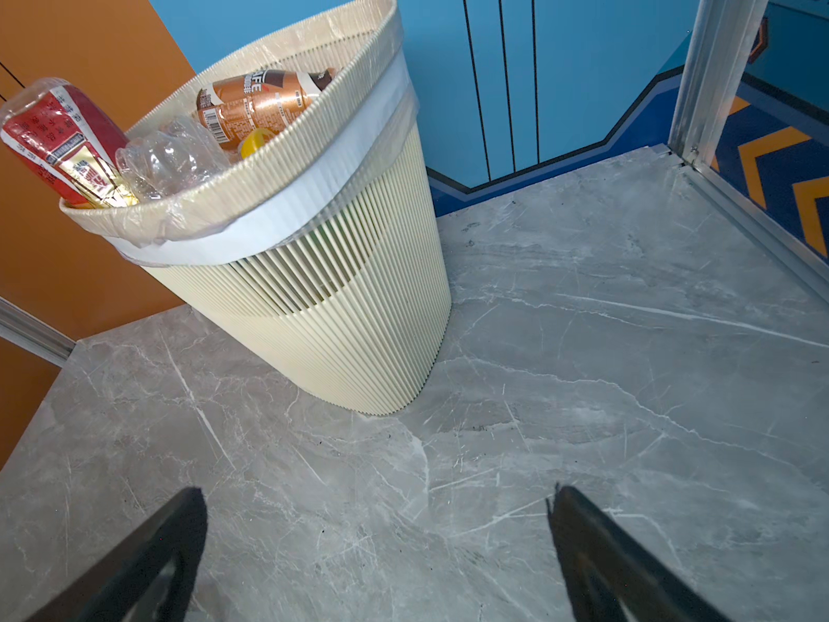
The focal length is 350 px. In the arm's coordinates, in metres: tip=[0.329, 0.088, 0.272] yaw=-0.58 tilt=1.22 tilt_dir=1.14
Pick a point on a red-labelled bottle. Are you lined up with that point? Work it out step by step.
Red-labelled bottle: pixel (61, 147)
Going straight down, the gripper lands at: (495, 588)
Offset right in the image ~ -0.187 m
Offset up in the image ~ 0.196 m
Image right, in the arm's axes = (cos(yaw), sin(yaw)) = (cos(-0.58), sin(-0.58)) = (0.836, -0.548)
Image up, in the arm's axes = (-sin(yaw), cos(yaw)) = (0.548, 0.836)
Move = offset right * image right + offset up * image up = -0.187 * (0.836, -0.548) + 0.196 * (0.548, 0.836) = (-0.049, 0.266) m
Goal = tip + move = (0.329, 0.088) + (-0.049, 0.266) = (0.280, 0.354) m
Length of the move = sqrt((-0.049)**2 + 0.266**2) = 0.270 m
Lined up (within 0.02 m)? 0.270 >= 0.02, so no
